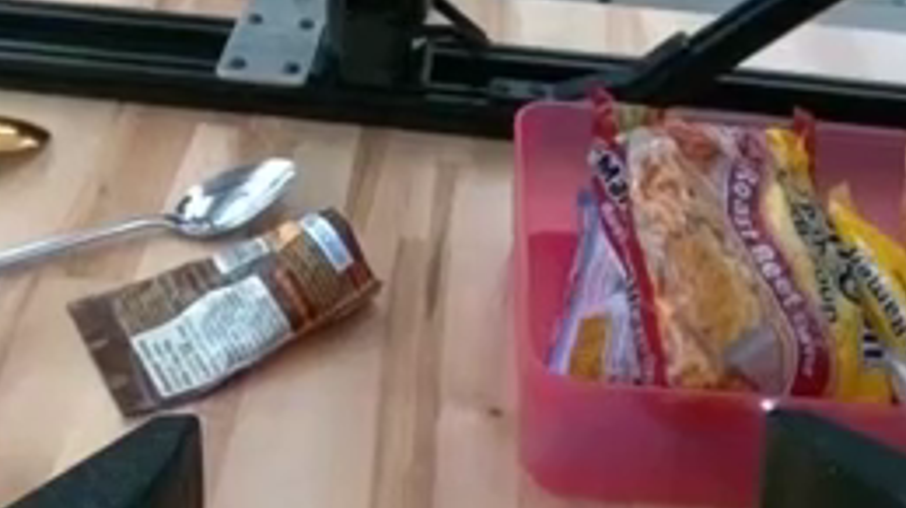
The real-world distance between the pink bin @ [627, 443] and the packet @ [201, 320] is approximately 188 millimeters.
Between the pink bin and the packet @ [201, 320], the one lying at greater depth is the packet.
